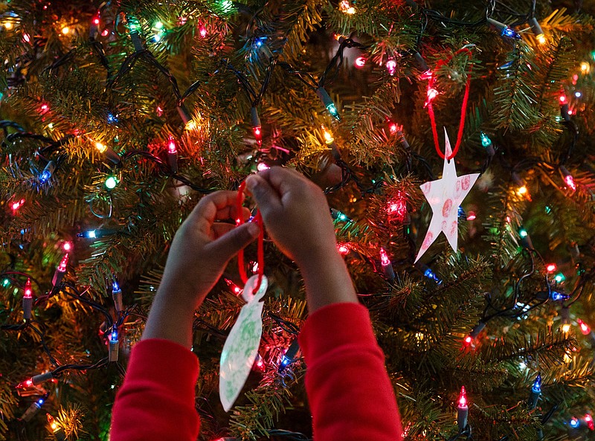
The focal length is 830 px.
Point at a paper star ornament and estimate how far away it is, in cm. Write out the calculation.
Position in the image: (445, 201)
Edge pixels: (416, 261), (445, 129)
Apparent size = sqrt((445 - 416)**2 + (261 - 129)**2) = 135 px
Real size ~ 13.6 cm
Distance from the camera = focal length * real size / apparent size = 830 * 13.6 / 135 = 83.6 cm
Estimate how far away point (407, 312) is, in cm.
91.3
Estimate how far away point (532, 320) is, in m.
1.069
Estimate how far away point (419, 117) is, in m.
0.990
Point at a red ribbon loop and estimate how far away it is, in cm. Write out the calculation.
Position in the image: (259, 239)
Edge pixels: (242, 181), (256, 290)
Apparent size = sqrt((256 - 242)**2 + (290 - 181)**2) = 110 px
Real size ~ 8.9 cm
Distance from the camera = focal length * real size / apparent size = 830 * 8.9 / 110 = 67.2 cm
